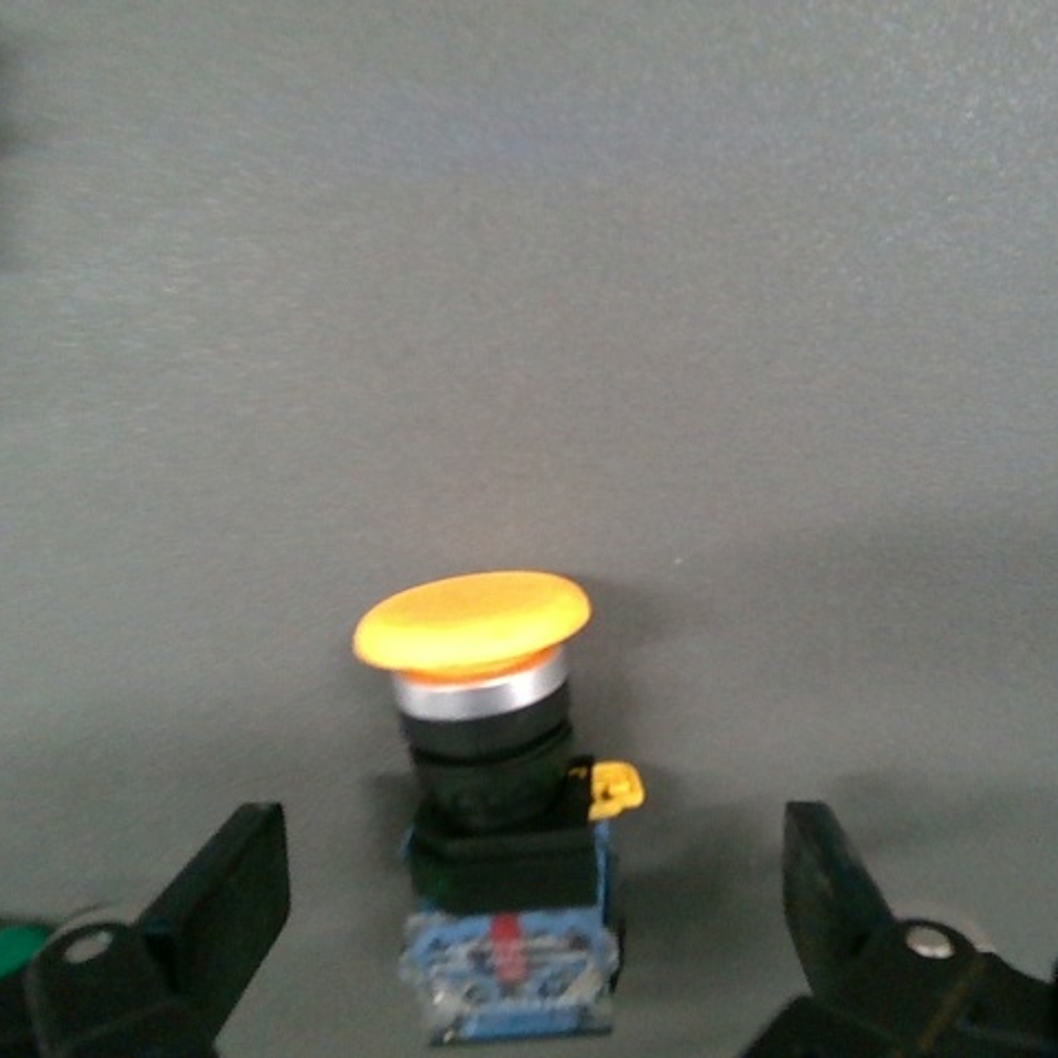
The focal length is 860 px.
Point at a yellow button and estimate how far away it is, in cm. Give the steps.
Location: (477, 627)
Edges: (352, 642), (589, 612)
Apparent size = √((589 - 352)² + (642 - 612)²) = 239 px
Physical size ≈ 4.1 cm
Depth = focal length × physical size / apparent size = 860 × 4.1 / 239 = 14.8 cm
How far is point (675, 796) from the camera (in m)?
0.167
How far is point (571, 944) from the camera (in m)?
0.141
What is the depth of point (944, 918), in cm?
16.3
